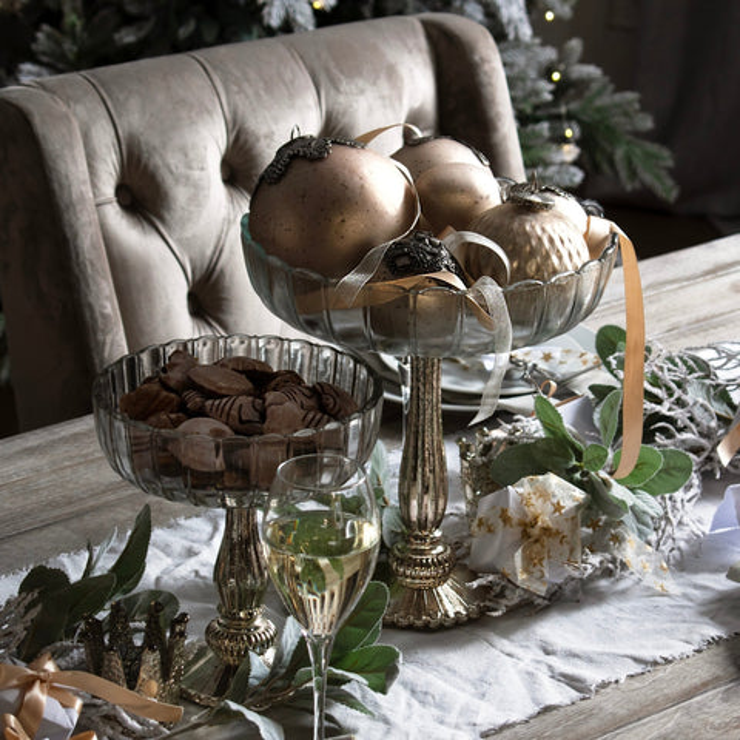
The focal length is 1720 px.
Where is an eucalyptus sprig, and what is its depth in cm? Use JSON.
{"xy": [597, 467], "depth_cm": 113.7}
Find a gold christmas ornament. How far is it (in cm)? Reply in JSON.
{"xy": [330, 204], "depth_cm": 104.5}
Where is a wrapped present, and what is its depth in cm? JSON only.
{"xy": [529, 532], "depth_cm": 111.3}
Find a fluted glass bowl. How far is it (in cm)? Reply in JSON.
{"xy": [424, 307], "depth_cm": 101.1}
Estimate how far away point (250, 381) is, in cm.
104.5
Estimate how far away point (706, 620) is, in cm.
109.4
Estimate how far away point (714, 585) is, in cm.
113.9
